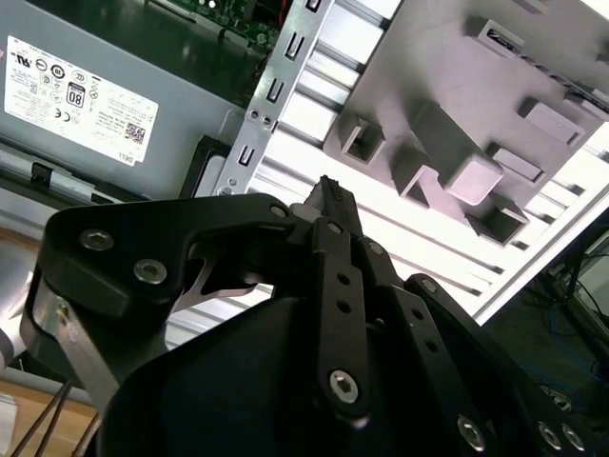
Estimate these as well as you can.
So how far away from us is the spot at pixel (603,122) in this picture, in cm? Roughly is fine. Estimated at 34 centimeters.
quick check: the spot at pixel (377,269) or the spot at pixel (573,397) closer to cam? The spot at pixel (377,269).
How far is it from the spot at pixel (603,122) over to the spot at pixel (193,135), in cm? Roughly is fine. Somewhere around 37 centimeters.
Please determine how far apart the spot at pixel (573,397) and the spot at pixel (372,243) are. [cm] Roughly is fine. I'd say 234 centimeters.
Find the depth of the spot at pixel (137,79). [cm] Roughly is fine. About 19 centimeters from the camera.
